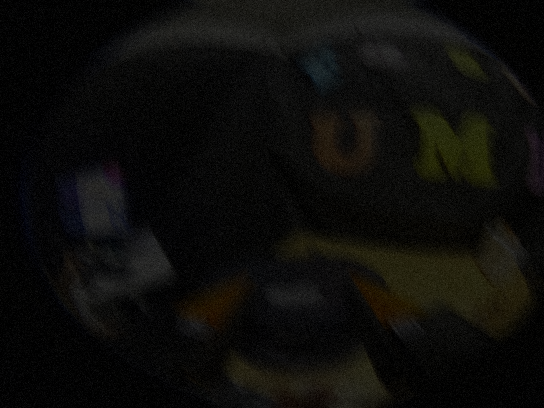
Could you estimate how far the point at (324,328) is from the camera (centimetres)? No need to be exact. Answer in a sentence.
It's 10 centimeters away.
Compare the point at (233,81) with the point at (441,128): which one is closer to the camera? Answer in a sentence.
The point at (441,128) is the nearer one.
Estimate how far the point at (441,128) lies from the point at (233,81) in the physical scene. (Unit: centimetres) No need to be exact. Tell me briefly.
About 98 centimeters apart.
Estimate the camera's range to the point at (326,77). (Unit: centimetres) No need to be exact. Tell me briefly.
Looks like 63 centimeters.
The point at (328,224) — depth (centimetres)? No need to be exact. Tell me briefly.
About 76 centimeters.
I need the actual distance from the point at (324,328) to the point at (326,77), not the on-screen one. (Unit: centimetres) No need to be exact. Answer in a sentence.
That's roughly 98 centimeters.
